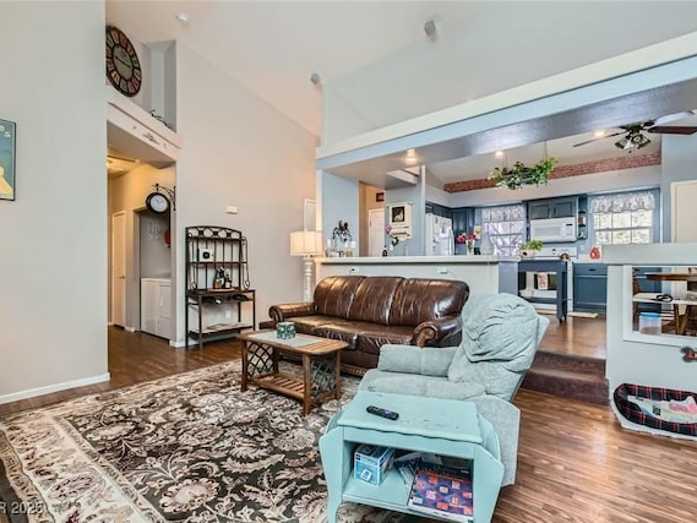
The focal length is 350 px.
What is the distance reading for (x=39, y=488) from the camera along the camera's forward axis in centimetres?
183

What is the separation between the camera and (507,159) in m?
7.05

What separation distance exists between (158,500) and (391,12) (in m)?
5.00

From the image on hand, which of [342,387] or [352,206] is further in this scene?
[352,206]

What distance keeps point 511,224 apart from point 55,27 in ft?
25.6

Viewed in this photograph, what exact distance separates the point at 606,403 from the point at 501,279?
8.25 ft

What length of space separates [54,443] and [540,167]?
6.20 metres

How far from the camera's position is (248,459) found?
2.04m

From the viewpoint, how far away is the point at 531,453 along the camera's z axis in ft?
6.69

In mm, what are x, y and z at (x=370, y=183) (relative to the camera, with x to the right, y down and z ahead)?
(406, -1386, 6159)

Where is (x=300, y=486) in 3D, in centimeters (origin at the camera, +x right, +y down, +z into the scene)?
(-24, 114, 178)

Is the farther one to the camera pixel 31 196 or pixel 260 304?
pixel 260 304

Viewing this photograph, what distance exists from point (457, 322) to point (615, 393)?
128 cm

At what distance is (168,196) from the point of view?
5.05 metres

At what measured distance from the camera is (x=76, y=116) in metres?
3.38

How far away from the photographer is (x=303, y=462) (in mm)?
1999

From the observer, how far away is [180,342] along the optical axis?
16.3ft

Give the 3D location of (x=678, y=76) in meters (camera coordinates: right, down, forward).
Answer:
(2.50, -1.40, 2.52)

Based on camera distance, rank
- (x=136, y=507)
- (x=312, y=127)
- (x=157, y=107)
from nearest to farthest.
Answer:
(x=136, y=507)
(x=157, y=107)
(x=312, y=127)

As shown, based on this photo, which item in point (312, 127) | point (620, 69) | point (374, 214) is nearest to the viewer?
point (620, 69)

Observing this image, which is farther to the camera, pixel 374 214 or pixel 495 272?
pixel 374 214

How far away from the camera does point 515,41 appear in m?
4.24

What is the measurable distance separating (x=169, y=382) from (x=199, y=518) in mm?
2127
